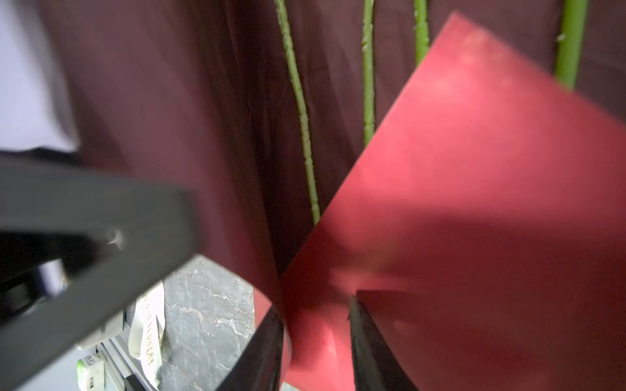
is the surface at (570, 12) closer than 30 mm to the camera nope
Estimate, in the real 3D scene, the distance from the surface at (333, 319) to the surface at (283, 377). 44 mm
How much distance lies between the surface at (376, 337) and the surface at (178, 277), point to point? 261 mm
